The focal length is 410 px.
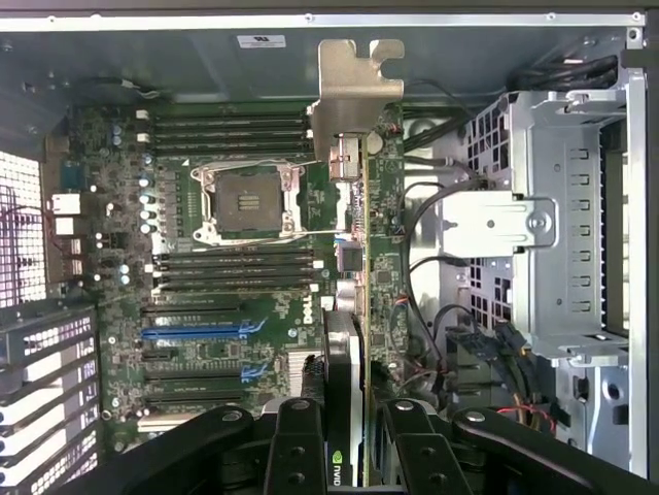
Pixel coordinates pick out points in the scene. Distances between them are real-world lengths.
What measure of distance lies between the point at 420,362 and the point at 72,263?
32.5cm

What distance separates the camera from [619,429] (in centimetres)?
26.2

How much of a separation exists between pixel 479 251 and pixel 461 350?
77mm

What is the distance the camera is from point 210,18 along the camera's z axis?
0.22 metres

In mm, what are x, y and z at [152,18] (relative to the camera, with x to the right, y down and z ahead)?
(-95, -127, 218)

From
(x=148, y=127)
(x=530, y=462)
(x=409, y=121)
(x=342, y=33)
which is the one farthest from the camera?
(x=409, y=121)

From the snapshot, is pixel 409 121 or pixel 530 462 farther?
pixel 409 121

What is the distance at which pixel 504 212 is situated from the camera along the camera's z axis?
0.30 m

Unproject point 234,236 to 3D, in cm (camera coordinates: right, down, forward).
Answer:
(-8.6, -1.4, 37.0)

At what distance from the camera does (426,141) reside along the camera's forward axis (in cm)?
38.4

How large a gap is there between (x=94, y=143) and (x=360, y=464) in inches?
14.25

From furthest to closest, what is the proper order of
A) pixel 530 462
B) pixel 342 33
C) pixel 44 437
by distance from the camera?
pixel 44 437 → pixel 342 33 → pixel 530 462

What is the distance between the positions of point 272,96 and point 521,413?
0.33 meters

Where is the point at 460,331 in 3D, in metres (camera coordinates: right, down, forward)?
(0.106, 0.064, 0.326)

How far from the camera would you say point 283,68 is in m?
0.30

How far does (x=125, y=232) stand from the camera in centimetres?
36.6

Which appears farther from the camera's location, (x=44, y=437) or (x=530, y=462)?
(x=44, y=437)

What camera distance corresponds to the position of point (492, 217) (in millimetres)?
297

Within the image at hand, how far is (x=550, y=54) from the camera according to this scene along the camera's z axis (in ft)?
0.92

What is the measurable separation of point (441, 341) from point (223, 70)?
0.29 m

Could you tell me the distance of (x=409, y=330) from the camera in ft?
1.26

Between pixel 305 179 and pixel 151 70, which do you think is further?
pixel 305 179

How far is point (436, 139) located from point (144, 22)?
270mm
